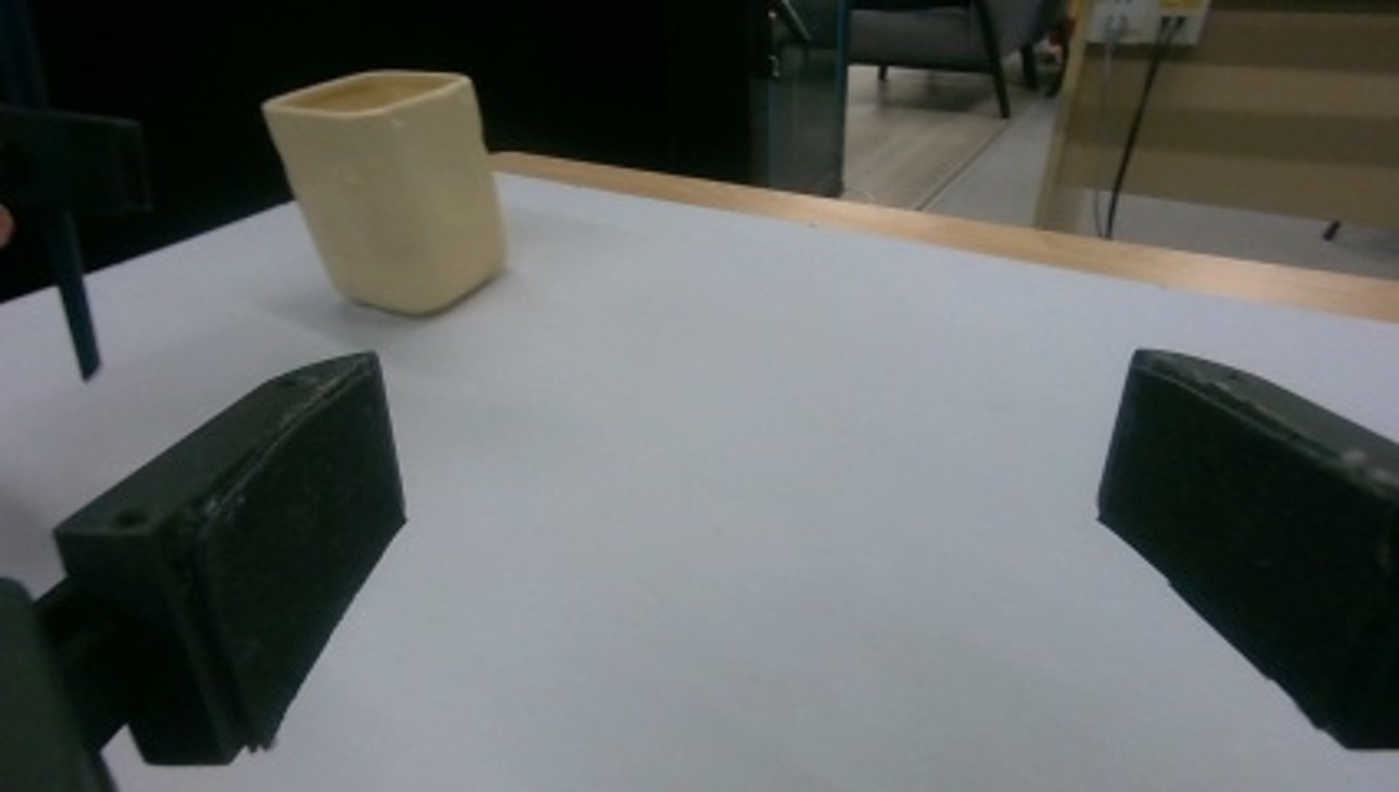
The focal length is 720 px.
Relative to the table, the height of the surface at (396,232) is 0.052 m.
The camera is 0.184 m above the table.
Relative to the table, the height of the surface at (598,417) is 0.000 m.
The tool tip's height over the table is 0.113 m.
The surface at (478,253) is 0.025 m above the table.
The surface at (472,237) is 0.036 m above the table.
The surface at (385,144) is 0.095 m above the table.
